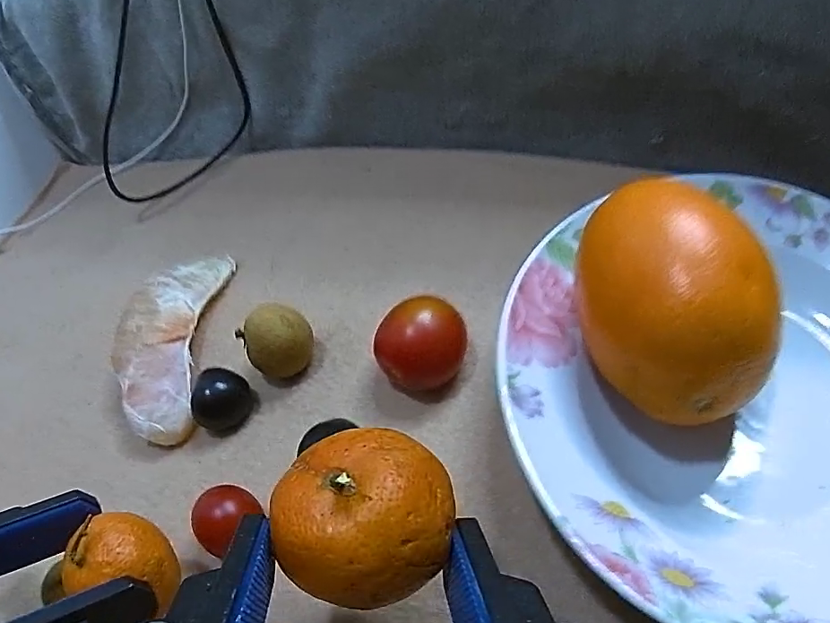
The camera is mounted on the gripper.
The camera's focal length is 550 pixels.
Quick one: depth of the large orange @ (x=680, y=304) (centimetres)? 11.7 centimetres
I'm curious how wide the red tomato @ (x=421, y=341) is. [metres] 0.031 metres
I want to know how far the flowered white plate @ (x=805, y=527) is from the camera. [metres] 0.116 metres
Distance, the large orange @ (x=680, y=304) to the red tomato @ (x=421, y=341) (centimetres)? 8.4 centimetres
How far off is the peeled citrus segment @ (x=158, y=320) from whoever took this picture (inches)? 9.1 inches
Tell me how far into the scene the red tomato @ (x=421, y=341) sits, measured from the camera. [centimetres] 17.8 centimetres
